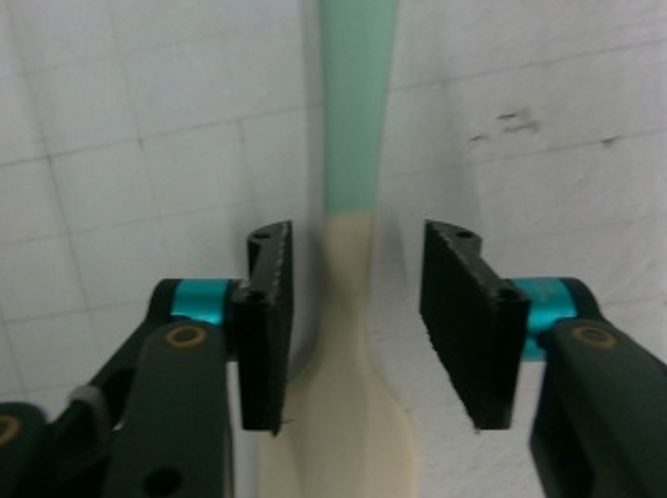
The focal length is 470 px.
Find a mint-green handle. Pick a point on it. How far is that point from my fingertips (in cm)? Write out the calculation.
Where the fingertips would meet: pixel (347, 269), depth: about 11.2 cm
Mint-green handle: pixel (344, 13), depth: about 10.3 cm
Ahead = object depth - fingertip depth = 10.3 - 11.2 = -0.9 cm
Right of the fingertips: about -0.1 cm
Down from the fingertips: about -5.8 cm
Total distance = sqrt(ahead^2 + right^2 + down^2) = sqrt((-0.9)^2 + (-0.1)^2 + (-5.8)^2) = 5.9 cm
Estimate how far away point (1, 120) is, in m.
0.11
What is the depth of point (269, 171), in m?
0.11
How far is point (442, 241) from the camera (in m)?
0.08
